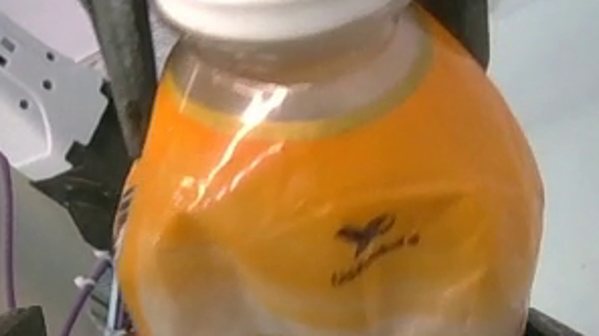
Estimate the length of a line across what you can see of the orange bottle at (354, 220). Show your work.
Physical span ≈ 5.5 cm
Edges: (120, 217), (543, 224)
Span in pixels = √((543 − 120)² + (224 − 217)²) = 423 px
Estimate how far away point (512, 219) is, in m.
0.10
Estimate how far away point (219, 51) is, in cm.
8.9
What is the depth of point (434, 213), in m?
0.09
